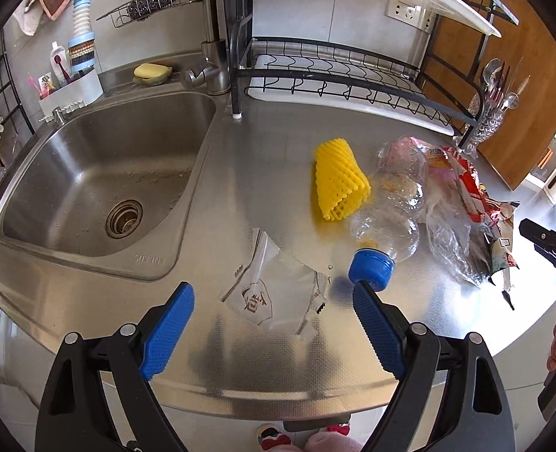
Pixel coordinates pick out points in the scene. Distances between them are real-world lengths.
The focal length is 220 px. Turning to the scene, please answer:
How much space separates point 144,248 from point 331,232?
0.175 metres

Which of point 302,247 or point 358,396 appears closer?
point 358,396

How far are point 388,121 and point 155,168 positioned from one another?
0.545 m

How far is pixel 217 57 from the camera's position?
0.288 m

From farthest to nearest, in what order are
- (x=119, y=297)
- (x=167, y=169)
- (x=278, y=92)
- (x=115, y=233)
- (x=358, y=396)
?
1. (x=167, y=169)
2. (x=115, y=233)
3. (x=278, y=92)
4. (x=119, y=297)
5. (x=358, y=396)

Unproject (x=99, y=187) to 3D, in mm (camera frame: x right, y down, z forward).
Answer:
(-509, -108, 483)

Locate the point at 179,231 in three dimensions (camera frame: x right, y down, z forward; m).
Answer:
(-0.089, 0.005, 0.188)

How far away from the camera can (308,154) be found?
247 millimetres

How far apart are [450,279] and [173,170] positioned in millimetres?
590

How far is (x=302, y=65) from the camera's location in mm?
331

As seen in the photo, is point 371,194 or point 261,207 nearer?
point 371,194

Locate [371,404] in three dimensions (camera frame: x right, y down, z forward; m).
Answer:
(0.070, 0.133, 0.115)

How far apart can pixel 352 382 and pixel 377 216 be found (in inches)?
4.89

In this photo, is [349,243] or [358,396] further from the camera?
[349,243]

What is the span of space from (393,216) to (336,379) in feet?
0.407

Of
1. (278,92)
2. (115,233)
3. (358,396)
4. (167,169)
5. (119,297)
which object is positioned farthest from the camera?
(167,169)

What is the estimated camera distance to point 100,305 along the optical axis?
0.459 ft

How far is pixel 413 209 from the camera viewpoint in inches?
5.95

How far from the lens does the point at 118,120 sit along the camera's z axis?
0.397 metres

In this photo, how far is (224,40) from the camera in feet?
0.883

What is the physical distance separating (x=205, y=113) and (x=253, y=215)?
12.50 inches

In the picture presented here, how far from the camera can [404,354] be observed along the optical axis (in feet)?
0.197

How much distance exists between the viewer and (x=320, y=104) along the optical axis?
272 millimetres
